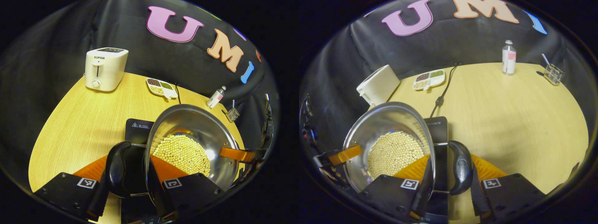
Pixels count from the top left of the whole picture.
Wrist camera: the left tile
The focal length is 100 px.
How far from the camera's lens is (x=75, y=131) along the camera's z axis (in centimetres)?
18.8

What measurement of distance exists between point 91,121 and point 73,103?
102mm

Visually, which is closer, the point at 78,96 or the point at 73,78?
the point at 78,96

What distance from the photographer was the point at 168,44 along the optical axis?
424 mm

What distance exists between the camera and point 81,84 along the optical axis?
315 millimetres

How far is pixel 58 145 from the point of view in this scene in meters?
0.143

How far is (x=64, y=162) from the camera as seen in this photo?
12.4cm

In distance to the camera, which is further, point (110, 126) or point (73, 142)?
point (110, 126)

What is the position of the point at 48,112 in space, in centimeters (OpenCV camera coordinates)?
(-53.4, -0.4, 32.5)

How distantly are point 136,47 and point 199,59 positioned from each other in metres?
0.380

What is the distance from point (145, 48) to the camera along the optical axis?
450 mm

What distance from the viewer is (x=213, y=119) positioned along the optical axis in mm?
210

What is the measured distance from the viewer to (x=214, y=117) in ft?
0.693

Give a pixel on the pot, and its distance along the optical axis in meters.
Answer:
[195, 140], 0.234 meters

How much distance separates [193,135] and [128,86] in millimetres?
334

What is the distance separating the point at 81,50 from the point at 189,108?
1.976 ft

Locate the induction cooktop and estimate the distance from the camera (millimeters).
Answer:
(138, 129), 213 millimeters

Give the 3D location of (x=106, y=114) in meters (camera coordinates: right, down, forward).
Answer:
(-0.122, 0.008, 0.265)

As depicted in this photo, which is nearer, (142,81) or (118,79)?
(118,79)
